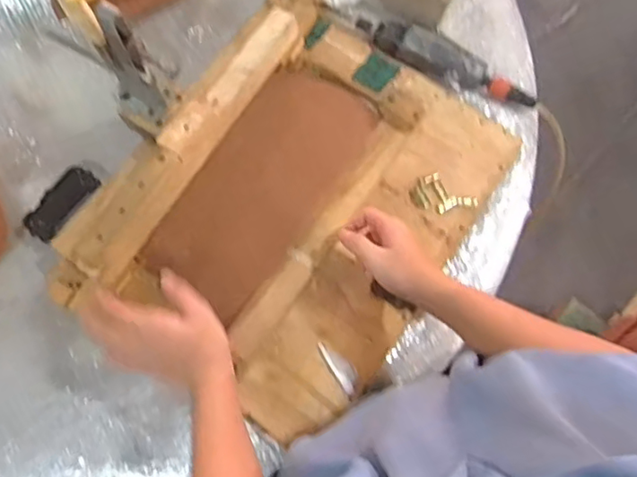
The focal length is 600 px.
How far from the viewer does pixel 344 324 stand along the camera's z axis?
30.89 inches

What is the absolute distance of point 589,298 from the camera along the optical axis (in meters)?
1.516

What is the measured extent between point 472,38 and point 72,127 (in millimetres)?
606

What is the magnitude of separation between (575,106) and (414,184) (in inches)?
46.71

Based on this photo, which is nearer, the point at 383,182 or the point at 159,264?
the point at 159,264

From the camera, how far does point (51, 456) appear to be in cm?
76.3

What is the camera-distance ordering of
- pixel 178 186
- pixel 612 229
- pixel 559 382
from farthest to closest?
pixel 612 229, pixel 178 186, pixel 559 382

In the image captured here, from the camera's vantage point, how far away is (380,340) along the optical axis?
0.793 metres

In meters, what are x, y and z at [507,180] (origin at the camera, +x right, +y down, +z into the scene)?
(0.270, -0.083, 0.857)

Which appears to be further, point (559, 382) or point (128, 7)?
point (128, 7)

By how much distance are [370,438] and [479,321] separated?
0.220m

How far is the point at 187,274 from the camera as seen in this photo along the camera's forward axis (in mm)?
738

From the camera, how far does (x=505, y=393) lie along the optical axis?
376mm

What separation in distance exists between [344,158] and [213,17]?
31.8 centimetres

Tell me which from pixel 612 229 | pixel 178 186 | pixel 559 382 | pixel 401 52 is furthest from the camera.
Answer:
pixel 612 229

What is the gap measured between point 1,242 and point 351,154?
0.474 m

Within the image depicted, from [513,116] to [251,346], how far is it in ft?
1.652

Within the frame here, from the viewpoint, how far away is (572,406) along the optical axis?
1.047ft

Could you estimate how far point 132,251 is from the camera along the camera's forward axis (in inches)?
27.54

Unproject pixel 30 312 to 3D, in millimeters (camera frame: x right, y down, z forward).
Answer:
(-380, 98, 789)

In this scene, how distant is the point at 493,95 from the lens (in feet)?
2.871

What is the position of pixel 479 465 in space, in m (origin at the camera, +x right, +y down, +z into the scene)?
(0.081, 0.114, 0.300)
